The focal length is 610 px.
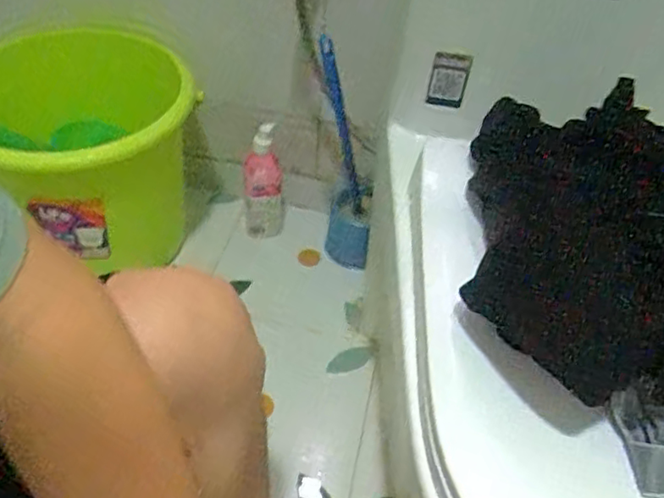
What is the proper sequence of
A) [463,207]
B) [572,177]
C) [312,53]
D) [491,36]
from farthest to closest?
[312,53], [491,36], [463,207], [572,177]

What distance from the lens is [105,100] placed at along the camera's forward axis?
1.08 metres

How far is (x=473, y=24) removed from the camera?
0.75 metres

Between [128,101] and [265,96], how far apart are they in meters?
0.24

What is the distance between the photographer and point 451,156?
585 mm

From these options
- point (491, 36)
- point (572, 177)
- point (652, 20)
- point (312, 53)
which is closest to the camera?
point (572, 177)

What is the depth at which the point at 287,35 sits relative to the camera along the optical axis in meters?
0.91

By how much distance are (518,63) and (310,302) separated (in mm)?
505

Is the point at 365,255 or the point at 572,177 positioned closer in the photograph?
the point at 572,177

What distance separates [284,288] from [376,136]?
330 mm

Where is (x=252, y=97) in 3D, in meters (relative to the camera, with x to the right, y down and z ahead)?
(-0.135, -0.259, 1.044)

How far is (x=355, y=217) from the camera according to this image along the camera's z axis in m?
1.05

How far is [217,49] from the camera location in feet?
3.30

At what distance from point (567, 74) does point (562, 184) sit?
369 millimetres

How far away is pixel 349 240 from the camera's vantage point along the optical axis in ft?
3.47

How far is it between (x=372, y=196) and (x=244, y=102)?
27.9cm

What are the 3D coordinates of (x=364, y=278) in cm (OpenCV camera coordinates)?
(5.5, 4.9, 102.8)

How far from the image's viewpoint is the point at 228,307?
0.40 metres

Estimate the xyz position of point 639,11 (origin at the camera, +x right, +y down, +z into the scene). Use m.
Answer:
(0.304, -0.234, 0.606)

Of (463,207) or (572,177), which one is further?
(463,207)

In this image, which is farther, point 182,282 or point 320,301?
point 320,301

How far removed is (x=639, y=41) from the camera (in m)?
0.67

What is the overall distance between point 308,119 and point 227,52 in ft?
0.56
